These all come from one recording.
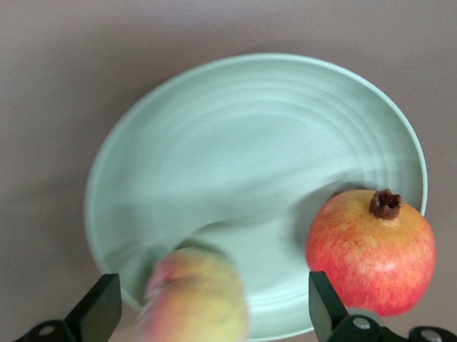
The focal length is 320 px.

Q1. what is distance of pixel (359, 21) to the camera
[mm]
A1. That's 185 mm.

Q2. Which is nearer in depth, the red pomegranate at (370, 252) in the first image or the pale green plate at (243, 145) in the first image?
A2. The closer one is the red pomegranate.

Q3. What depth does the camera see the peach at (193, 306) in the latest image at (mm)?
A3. Maybe 192 mm.

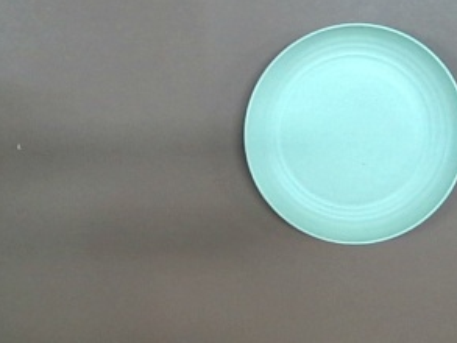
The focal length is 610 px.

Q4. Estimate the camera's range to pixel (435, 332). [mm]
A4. Depth: 649 mm.

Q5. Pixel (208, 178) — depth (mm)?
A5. 650 mm, roughly.

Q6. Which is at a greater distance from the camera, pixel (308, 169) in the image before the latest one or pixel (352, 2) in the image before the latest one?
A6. Pixel (308, 169) in the image before the latest one is further away.

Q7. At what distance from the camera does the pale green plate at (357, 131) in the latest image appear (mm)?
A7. It's roughly 614 mm from the lens.

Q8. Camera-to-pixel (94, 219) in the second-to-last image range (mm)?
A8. I'd estimate 207 mm.

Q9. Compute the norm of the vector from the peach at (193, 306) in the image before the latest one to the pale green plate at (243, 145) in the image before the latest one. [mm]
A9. About 104 mm apart.

